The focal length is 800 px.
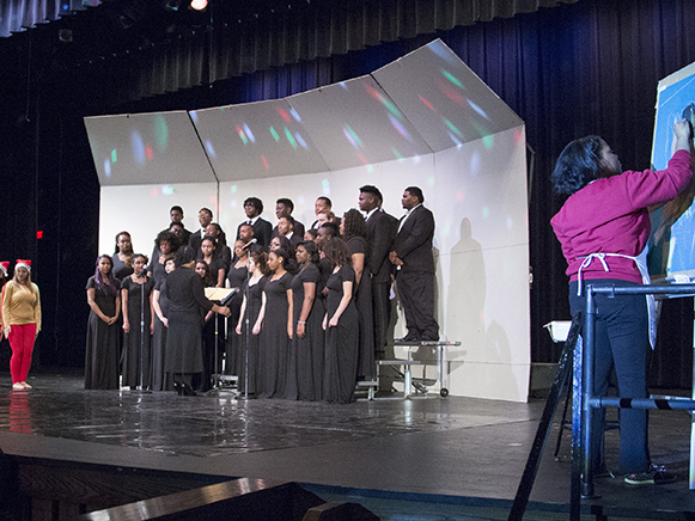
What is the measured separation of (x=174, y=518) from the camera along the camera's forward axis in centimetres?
229

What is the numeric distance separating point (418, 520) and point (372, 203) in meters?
5.11

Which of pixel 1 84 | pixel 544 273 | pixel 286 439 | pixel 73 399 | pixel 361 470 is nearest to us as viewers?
pixel 361 470

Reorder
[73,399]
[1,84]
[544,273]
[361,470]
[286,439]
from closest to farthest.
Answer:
[361,470] → [286,439] → [73,399] → [544,273] → [1,84]

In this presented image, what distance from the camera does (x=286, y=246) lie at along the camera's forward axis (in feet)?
25.1

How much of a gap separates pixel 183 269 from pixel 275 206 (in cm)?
189

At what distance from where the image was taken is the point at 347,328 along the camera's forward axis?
22.7 ft

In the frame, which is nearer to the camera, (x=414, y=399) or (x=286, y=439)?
(x=286, y=439)

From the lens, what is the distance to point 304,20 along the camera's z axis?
9523 mm

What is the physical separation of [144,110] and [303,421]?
315 inches

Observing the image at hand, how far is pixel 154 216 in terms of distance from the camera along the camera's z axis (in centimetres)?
974

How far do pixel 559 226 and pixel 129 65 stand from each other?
939 cm

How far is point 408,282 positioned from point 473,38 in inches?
132

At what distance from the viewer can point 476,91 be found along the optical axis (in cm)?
677

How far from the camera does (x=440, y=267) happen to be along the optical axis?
775 cm

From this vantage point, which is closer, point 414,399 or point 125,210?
point 414,399

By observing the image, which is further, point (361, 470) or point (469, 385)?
point (469, 385)

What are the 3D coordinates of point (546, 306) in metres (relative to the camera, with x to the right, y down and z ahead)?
(2.15, 0.50, 8.72)

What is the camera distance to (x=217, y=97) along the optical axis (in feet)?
37.7

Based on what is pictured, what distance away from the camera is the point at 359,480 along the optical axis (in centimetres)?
299

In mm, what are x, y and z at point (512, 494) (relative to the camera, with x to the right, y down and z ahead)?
(554, 785, 2701)

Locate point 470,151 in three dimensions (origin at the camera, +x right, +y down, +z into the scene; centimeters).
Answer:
(113, -100, 738)

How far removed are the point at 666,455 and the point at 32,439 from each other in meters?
3.17
